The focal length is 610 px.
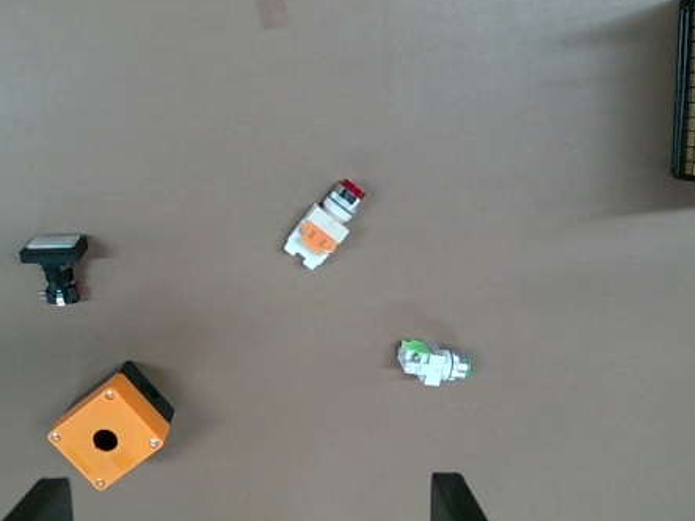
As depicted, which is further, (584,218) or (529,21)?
(584,218)

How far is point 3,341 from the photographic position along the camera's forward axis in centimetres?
54.5

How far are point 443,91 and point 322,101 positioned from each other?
0.105m

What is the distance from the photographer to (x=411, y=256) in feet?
1.864

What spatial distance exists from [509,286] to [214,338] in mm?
281

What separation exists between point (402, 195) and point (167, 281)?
229 mm

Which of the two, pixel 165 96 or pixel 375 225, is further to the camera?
pixel 375 225

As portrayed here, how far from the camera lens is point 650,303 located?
60.5 cm

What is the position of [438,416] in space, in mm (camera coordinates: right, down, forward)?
(88, 154, 610)

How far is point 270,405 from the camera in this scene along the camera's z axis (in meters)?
0.588

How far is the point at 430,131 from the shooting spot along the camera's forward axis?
543 millimetres

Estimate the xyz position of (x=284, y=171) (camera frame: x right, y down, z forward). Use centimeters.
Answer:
(-5.7, -7.9, 53.8)

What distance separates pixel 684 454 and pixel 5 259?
0.694 metres

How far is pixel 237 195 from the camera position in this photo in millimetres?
537

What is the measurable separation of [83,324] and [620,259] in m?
0.506

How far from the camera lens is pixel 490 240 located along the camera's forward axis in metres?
0.573

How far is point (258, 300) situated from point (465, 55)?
0.283 metres

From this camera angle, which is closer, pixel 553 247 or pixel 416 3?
pixel 416 3

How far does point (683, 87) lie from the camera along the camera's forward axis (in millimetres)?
554

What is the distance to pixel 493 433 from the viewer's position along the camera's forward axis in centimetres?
62.0

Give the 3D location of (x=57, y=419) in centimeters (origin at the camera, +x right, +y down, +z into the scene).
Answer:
(-28.3, 15.5, 56.8)
